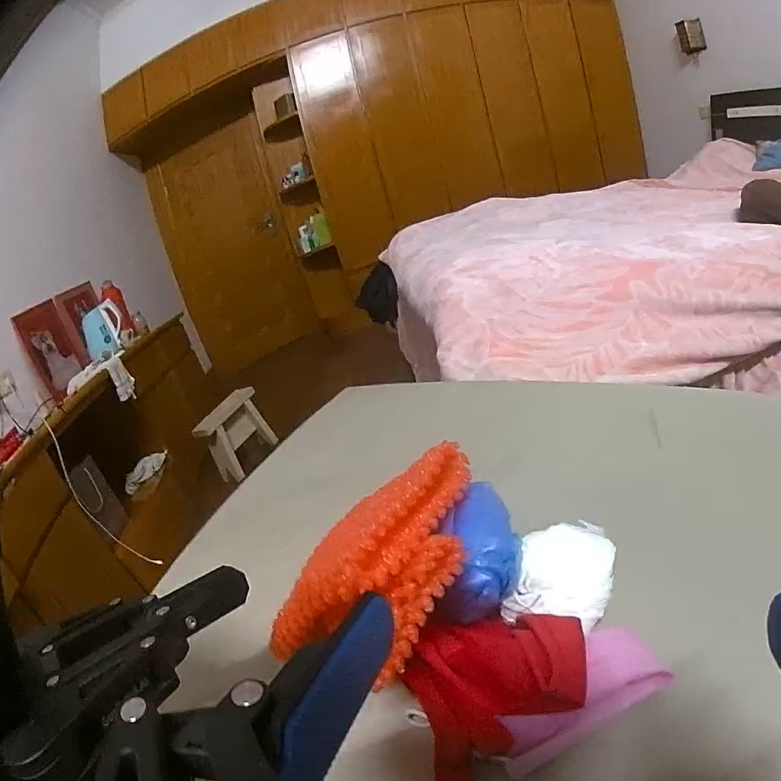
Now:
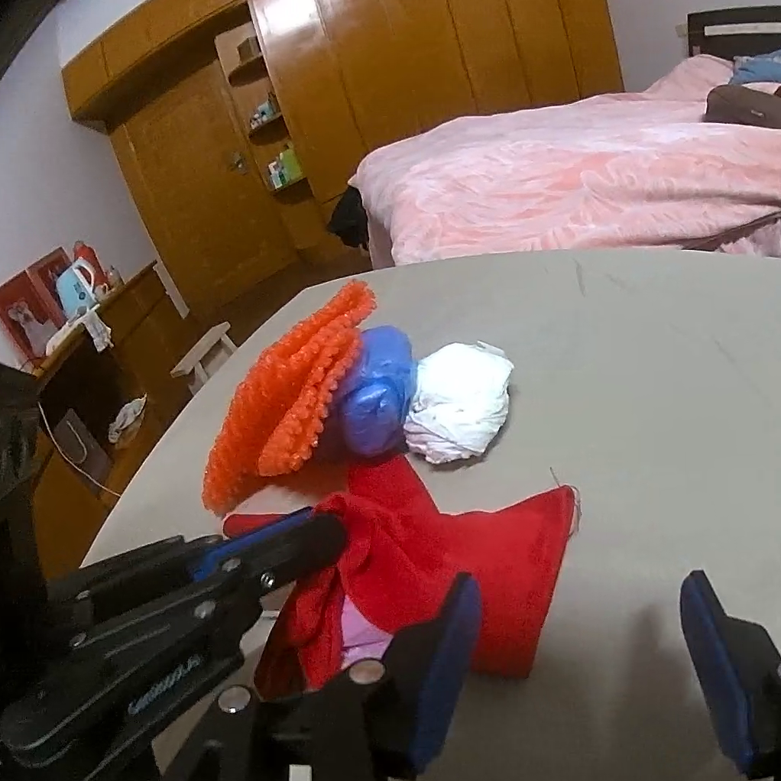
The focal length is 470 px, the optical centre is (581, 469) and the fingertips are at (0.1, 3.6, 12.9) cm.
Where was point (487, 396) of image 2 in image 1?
[594, 583]
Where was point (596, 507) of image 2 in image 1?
[688, 677]
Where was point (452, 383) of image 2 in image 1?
[559, 569]
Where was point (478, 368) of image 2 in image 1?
[584, 552]
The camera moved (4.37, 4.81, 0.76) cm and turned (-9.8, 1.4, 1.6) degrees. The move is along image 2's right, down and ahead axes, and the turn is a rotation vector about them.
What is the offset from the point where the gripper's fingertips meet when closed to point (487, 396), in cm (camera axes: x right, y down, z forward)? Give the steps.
Match in image 1: (594, 583)
Lens distortion: small
Without the rotation = (594, 583) rotated by (9.8, -1.4, -1.6) degrees = (584, 500)
Disparity in y = 500 - 396 = 104 px
Pixels from centre = 500 - 469 = 31 px
Depth = (focal length × move down - pixels from centre × move ahead) / disparity = (470 × 4.81 - 31 × 0.76) / 104 = (2260.7 - 23.56) / 104 = 2237.14 / 104 = 21.5 cm
Right of the camera = (x - centre x) × depth / focal length = (487 - 581) × 21.5 / 470 = -4.3 cm
Down from the camera = (y - centre y) × depth / focal length = (396 - 469) × 21.5 / 470 = -3.3 cm
Offset = (right, down, depth) - fingertips = (-4.3, -3.3, 21.5) - (0.1, 3.6, 12.9) = (-4.4, -6.9, 8.6) cm
Would closing now pinch that exact spot? no
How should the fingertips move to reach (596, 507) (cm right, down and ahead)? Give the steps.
Match in image 1: (688, 677)
Lens distortion: too large to triangulate
Estimated depth ≈ 18.8 cm
Right of the camera = (x - centre x) × depth / focal length = (596 - 581) × 18.8 / 470 = 0.6 cm
Down from the camera = (y - centre y) × depth / focal length = (507 - 469) × 18.8 / 470 = 1.5 cm
Offset = (right, down, depth) - fingertips = (0.6, 1.5, 18.8) - (0.1, 3.6, 12.9) = (0.5, -2.1, 5.9) cm
Would closing now pinch that exact spot? no
